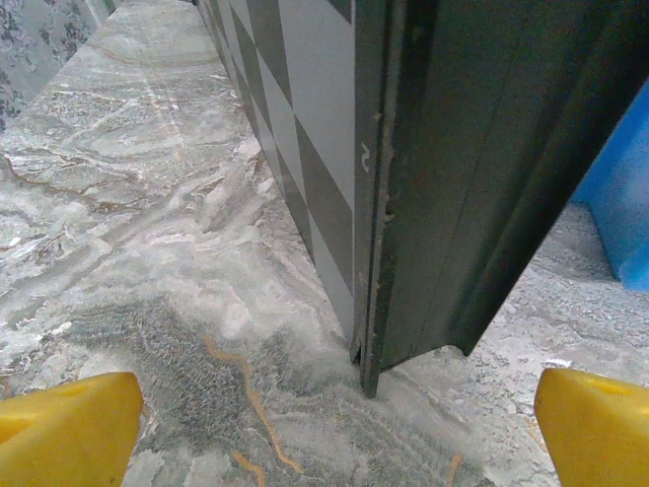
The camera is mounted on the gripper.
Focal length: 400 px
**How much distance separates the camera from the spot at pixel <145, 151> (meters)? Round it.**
0.23 m

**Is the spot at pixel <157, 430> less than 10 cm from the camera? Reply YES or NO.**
NO

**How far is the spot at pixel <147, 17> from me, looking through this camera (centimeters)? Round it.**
33 cm

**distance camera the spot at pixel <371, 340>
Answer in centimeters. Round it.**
10 cm

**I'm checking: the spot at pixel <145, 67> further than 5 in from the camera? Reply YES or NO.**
YES

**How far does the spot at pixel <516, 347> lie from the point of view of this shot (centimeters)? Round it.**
15 cm

